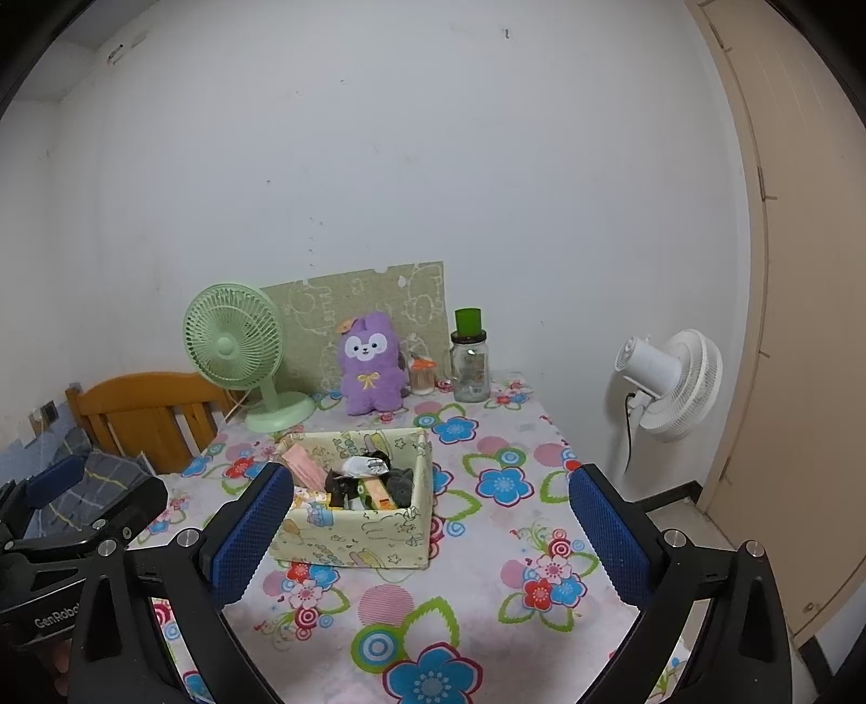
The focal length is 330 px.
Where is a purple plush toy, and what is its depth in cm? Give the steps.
Pixel: (368, 353)
Endpoints: (340, 366), (397, 360)
Size in pixels = √((397 - 340)² + (366 - 360)²) = 57 px
True size ≈ 12.2 cm
Distance from the camera = focal length × true size / size in pixels = 330 × 12.2 / 57 = 70.6 cm
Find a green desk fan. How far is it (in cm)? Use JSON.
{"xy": [233, 333], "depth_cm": 52.1}
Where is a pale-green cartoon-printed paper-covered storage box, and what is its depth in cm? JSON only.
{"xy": [314, 534], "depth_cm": 29.5}
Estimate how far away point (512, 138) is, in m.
0.611
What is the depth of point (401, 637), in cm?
23.9
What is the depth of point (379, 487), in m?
0.350
